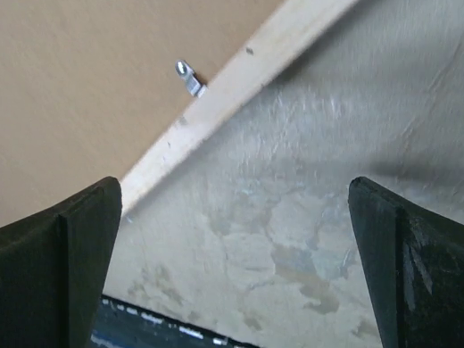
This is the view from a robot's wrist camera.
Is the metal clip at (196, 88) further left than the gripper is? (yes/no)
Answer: Yes.
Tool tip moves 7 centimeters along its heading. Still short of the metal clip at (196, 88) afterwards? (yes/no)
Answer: No.
